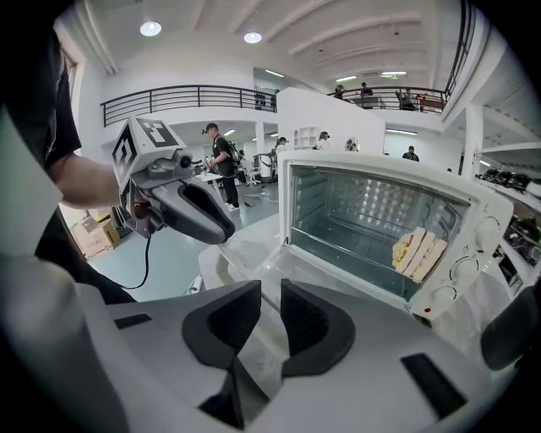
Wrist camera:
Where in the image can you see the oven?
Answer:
[381, 221]
